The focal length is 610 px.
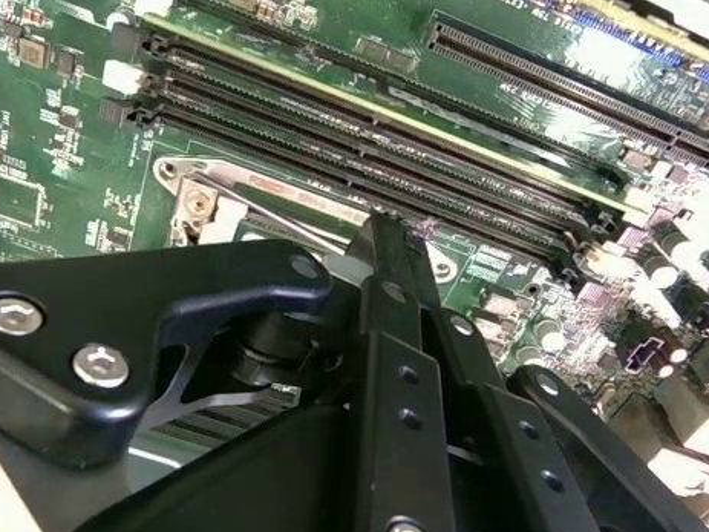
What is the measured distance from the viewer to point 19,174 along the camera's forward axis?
7.53 inches

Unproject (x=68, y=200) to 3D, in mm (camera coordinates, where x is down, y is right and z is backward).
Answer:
(-21, -93, -195)

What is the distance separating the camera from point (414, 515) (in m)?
0.066

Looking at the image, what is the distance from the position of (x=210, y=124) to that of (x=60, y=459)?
12.6 cm

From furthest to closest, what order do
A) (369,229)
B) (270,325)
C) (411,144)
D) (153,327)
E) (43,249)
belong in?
(43,249) > (411,144) > (369,229) > (270,325) > (153,327)

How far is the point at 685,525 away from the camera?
0.307ft

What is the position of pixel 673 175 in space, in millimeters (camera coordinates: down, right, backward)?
(-27, 97, -186)

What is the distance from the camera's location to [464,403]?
10.1 centimetres

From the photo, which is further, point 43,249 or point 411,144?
point 43,249

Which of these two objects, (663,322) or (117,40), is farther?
(663,322)

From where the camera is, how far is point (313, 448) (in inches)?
3.11

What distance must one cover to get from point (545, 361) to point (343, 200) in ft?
0.316

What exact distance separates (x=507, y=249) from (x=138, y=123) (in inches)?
4.61

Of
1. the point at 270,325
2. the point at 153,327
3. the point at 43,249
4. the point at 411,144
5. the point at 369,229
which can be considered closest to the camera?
the point at 153,327

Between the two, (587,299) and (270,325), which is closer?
(270,325)

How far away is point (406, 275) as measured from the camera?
13.3 centimetres

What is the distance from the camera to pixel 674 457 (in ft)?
0.672

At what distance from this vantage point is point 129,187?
192 millimetres

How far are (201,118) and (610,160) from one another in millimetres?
122

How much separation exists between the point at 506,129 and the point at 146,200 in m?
0.113

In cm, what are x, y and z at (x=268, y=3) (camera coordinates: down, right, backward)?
(-7.0, -2.3, -16.4)

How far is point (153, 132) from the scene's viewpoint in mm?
184

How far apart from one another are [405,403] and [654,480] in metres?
0.051
